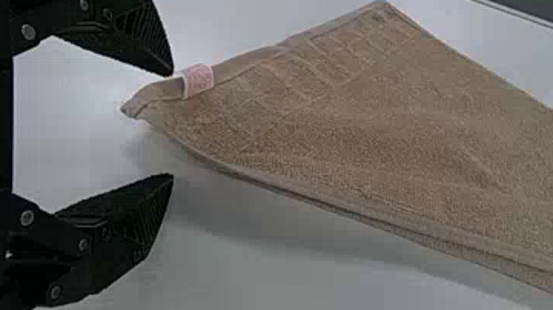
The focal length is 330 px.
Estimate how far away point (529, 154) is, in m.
0.287
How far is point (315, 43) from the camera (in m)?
0.318
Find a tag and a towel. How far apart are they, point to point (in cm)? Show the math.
Tag: at (197, 75), depth ≈ 23.5 cm
Towel: at (352, 115), depth ≈ 26.3 cm
Gap in the image plane ≈ 11.8 cm
Depth gap = 26.3 - 23.5 = 2.8 cm
Total distance = sqrt(gap in the image plane^2 + depth gap^2) = sqrt(11.8^2 + 2.8^2) = 12.1 cm
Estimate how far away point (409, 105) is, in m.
0.290
